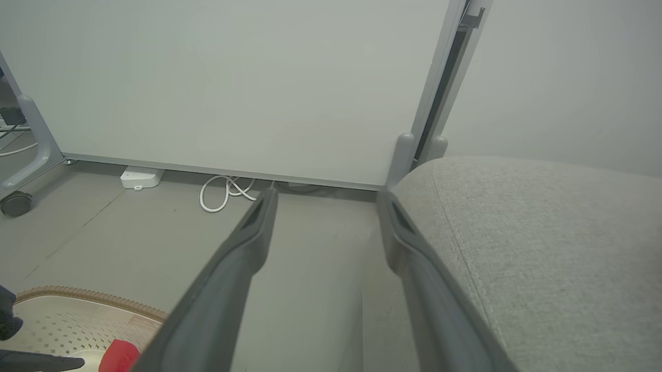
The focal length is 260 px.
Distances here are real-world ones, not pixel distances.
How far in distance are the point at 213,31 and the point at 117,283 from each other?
53.8cm

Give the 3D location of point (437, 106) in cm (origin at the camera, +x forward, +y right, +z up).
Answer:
(56.3, 24.2, 17.4)

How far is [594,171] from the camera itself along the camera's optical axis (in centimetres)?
29.9

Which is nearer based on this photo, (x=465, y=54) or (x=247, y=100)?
(x=465, y=54)

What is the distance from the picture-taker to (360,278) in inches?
21.72

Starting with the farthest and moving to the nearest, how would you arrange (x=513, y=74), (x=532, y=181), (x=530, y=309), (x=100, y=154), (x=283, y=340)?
(x=100, y=154) > (x=513, y=74) > (x=283, y=340) > (x=532, y=181) > (x=530, y=309)

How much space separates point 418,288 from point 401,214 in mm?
29

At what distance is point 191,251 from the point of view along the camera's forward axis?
22.34 inches

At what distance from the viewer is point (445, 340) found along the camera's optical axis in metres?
0.054

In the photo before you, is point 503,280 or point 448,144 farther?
point 448,144

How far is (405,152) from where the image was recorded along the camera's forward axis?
62.4cm

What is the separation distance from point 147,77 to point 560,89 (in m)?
0.900

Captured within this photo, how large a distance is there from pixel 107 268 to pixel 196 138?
0.342 m

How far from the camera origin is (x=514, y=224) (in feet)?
0.667

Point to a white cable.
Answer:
(225,191)

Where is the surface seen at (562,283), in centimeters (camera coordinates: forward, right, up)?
(15.6, 15.1, -6.5)

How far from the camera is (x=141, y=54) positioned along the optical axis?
52.2cm

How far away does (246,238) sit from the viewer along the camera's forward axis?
7.8 centimetres
